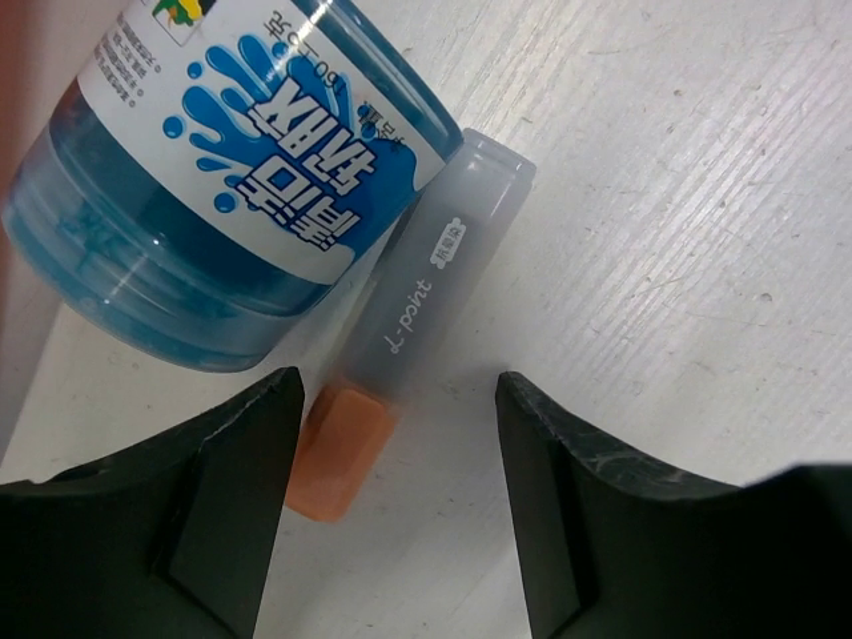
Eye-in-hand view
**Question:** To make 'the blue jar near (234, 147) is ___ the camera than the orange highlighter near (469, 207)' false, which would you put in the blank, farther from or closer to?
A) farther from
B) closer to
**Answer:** A

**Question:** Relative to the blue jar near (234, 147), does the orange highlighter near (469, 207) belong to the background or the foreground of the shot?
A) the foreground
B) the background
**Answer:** B

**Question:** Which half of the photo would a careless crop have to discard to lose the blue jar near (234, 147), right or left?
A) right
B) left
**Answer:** B

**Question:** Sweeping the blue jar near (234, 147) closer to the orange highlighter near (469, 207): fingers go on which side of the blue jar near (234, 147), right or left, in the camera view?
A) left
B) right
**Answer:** A

